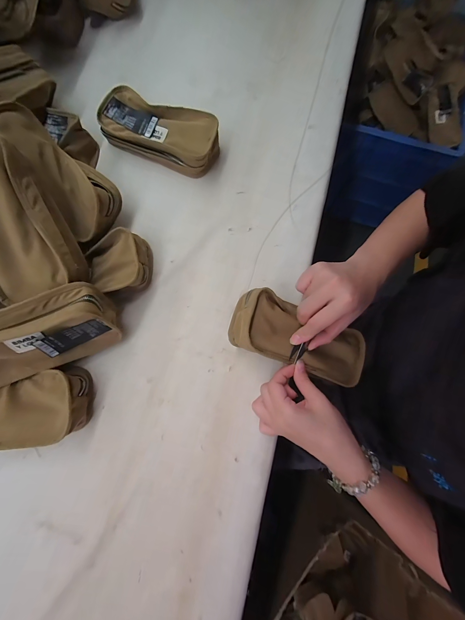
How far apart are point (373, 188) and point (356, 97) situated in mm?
305

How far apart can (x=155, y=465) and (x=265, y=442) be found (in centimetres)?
15.2

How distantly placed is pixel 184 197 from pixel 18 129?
22.1cm

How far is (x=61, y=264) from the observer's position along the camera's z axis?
12.23 inches

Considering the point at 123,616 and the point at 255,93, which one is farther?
the point at 255,93

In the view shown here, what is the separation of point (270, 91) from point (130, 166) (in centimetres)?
28.7

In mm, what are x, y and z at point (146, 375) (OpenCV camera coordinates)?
(-121, 93, 363)

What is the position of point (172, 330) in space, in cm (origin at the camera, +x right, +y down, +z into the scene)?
(-8.7, 3.0, 37.6)

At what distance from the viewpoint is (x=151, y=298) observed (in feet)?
1.262

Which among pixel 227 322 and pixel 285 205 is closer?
pixel 227 322

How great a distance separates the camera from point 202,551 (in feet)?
1.116

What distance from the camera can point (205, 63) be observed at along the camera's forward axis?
49.5 cm

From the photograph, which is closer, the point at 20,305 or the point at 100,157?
the point at 20,305

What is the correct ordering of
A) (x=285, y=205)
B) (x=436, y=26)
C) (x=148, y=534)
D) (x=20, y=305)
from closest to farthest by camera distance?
(x=20, y=305), (x=148, y=534), (x=285, y=205), (x=436, y=26)

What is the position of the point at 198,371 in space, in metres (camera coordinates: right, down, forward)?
(-0.049, 0.087, 0.365)

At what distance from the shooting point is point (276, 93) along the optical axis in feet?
1.528

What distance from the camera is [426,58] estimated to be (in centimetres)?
80.5

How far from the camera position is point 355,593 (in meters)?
0.748

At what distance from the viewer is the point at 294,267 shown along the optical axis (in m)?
0.397

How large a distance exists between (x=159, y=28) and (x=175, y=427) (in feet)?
2.408

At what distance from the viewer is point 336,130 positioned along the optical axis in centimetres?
45.2

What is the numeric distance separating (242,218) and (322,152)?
19.5cm

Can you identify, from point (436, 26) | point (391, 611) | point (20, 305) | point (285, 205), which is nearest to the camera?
point (20, 305)
